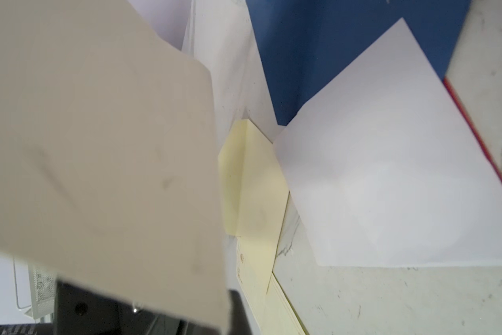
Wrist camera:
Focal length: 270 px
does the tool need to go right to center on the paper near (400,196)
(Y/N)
Y.
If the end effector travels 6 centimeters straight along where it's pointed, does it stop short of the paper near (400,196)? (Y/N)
Y.
